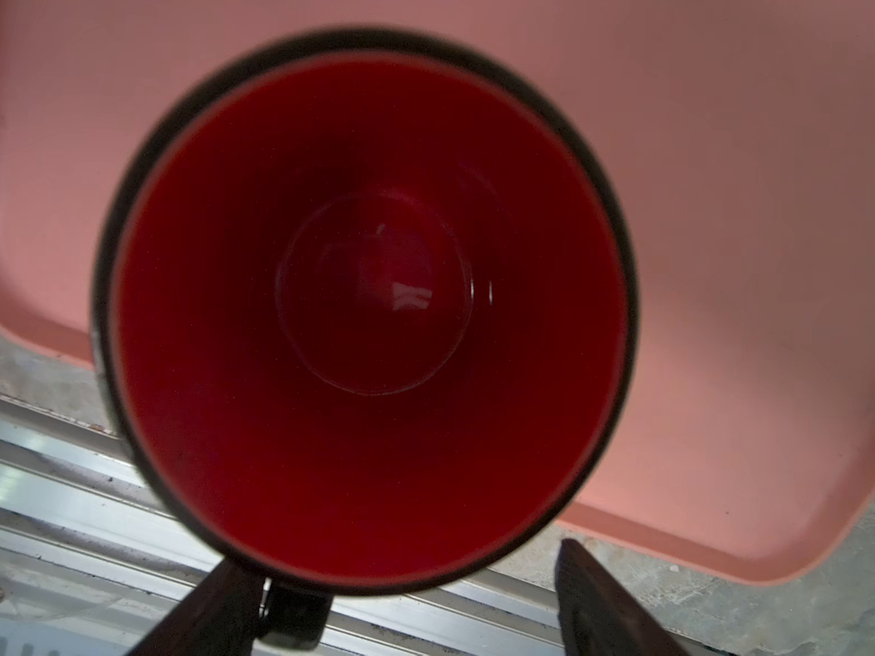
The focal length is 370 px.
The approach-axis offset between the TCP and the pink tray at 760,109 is 4 in.
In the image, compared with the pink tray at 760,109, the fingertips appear lower.
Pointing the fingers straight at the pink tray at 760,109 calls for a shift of 5 in right and 4 in up.
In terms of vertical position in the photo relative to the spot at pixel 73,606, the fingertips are further up.
